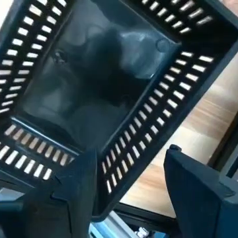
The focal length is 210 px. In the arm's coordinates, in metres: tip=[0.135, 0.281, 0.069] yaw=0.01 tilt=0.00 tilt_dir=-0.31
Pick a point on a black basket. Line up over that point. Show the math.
Black basket: pixel (94, 93)
Going straight down, the gripper lands at: (123, 108)
Error right in the image: about -0.025 m
Error up in the image: about 0.013 m
Image right, in the arm's axes = (cos(yaw), sin(yaw)) = (cos(0.01), sin(0.01)) = (1.000, 0.010)
Image up, in the arm's axes = (-sin(yaw), cos(yaw)) = (-0.010, 1.000)
Move = error right * image right + error up * image up = -0.025 * (1.000, 0.010) + 0.013 * (-0.010, 1.000) = (-0.025, 0.013) m
New position = tip + move = (0.135, 0.281) + (-0.025, 0.013) = (0.110, 0.294) m
Distance to move = sqrt((-0.025)^2 + 0.013^2) = 0.028 m
Lined up before moving (within 0.02 m)? 0.028 >= 0.02, so no
